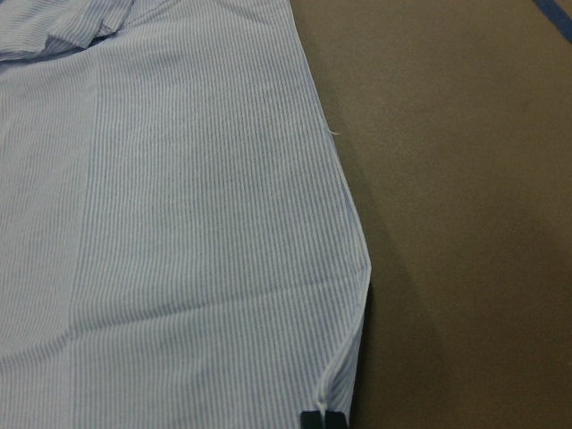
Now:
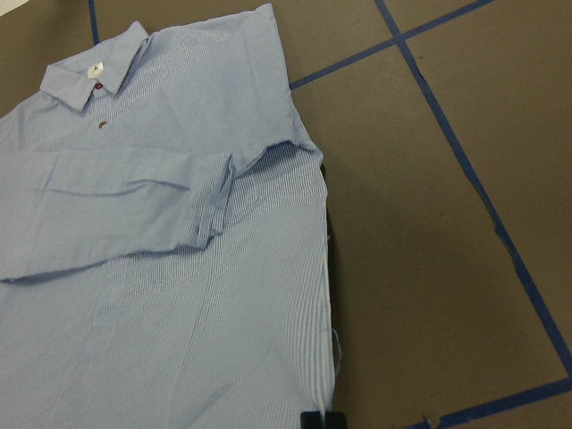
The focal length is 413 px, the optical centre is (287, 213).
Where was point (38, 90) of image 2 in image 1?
out of view
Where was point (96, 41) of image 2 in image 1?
out of view
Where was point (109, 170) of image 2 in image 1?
out of view
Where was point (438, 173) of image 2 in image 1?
[514, 40]
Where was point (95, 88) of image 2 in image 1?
out of view
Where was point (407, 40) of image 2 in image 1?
out of view
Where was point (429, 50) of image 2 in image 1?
out of view
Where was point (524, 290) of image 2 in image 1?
out of view
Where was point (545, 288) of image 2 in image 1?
out of view
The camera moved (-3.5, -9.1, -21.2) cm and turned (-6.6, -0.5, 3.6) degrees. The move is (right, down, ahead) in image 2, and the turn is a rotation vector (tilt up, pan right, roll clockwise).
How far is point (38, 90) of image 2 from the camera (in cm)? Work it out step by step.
Same point in image 1: out of view, so can't triangulate
Depth: about 64.2 cm
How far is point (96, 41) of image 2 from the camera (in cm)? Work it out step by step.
Same point in image 1: out of view, so can't triangulate
Depth: about 64.4 cm
